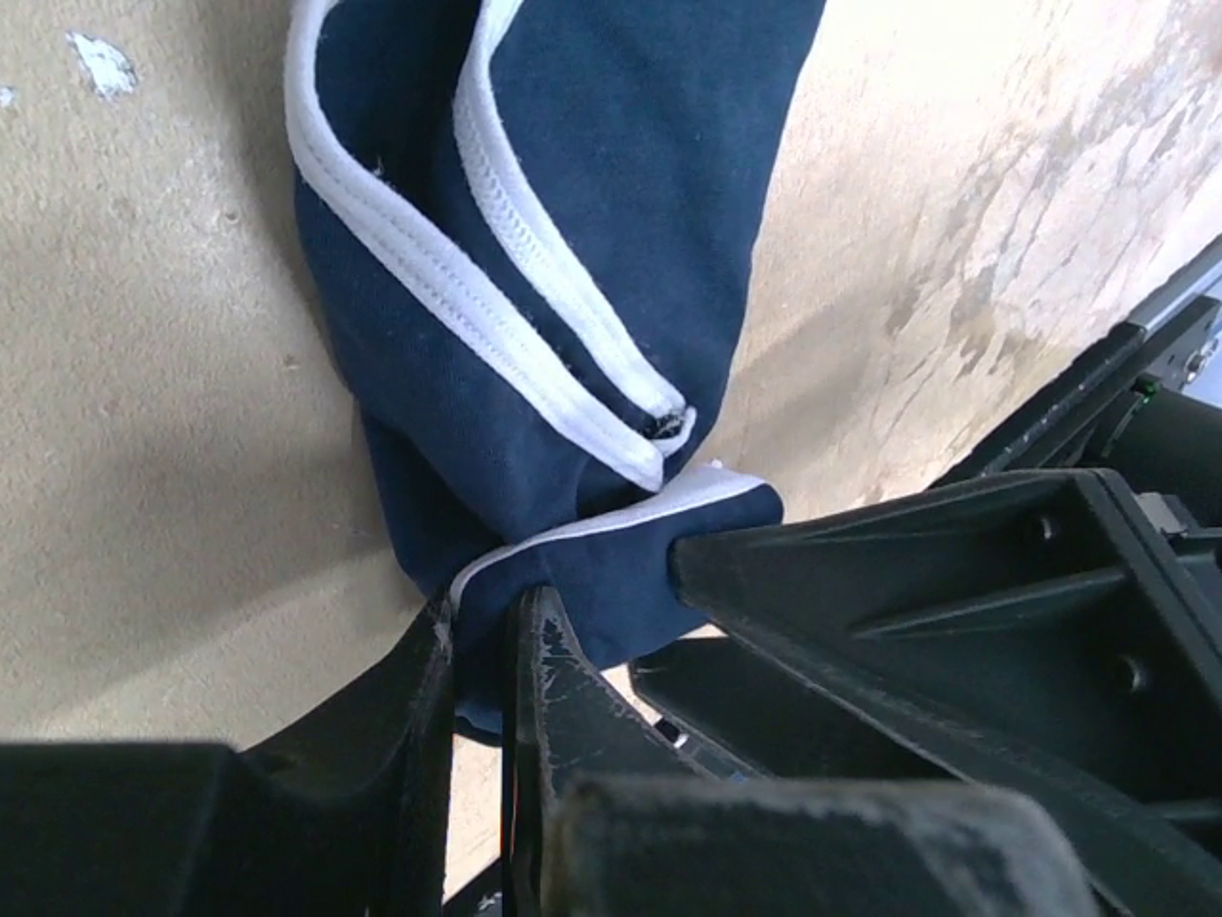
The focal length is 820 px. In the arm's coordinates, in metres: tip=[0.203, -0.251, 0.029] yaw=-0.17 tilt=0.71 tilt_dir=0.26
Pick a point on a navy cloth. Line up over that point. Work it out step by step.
Navy cloth: at (644, 86)
Spot straight below the gripper: (432, 539)
Gap right in the picture ≈ 0.036 m
Gap up in the picture ≈ 0.082 m
Picture right, in the arm's axes = (cos(yaw), sin(yaw)) = (cos(-0.17), sin(-0.17)) = (0.986, -0.169)
Picture up, in the arm's axes = (-sin(yaw), cos(yaw)) = (0.169, 0.986)
Move = gap right * picture right + gap up * picture up = 0.036 * (0.986, -0.169) + 0.082 * (0.169, 0.986) = (0.049, 0.075) m
New position = tip + move = (0.203, -0.251) + (0.049, 0.075) = (0.252, -0.176) m
Distance to move = sqrt(0.049^2 + 0.075^2) = 0.090 m
Lined up before the move (within 0.02 m)? 0.090 >= 0.02, so no
